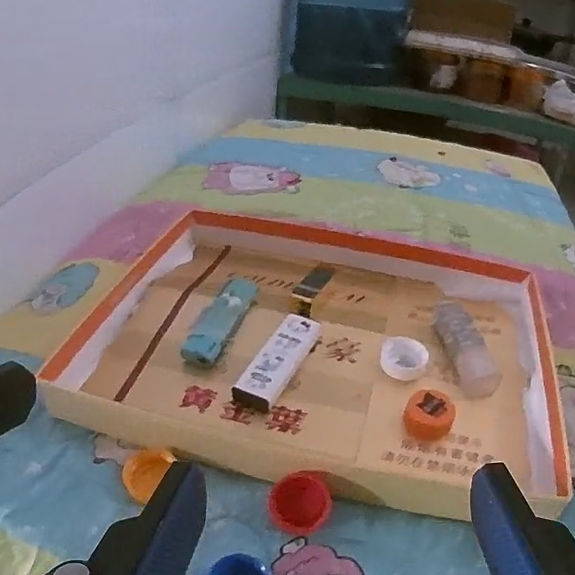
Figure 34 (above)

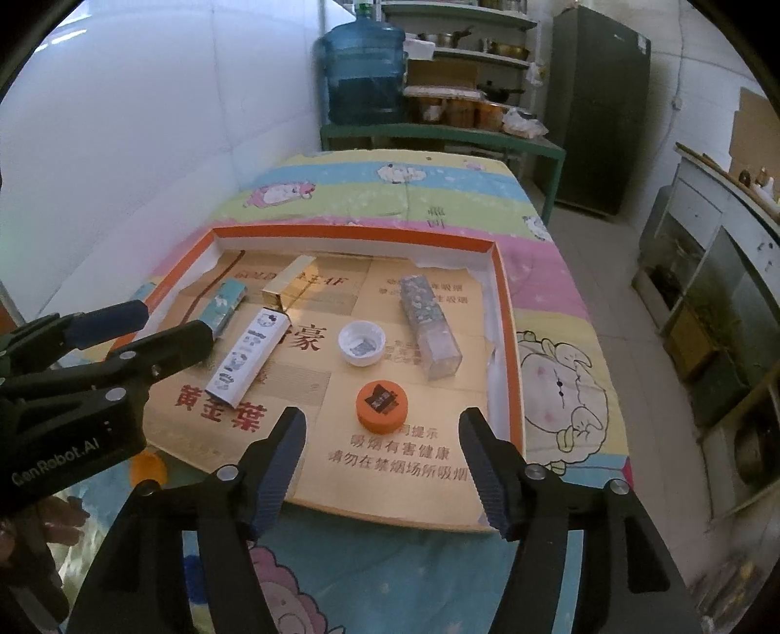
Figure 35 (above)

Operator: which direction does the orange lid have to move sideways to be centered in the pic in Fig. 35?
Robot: right
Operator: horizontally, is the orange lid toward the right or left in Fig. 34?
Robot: right
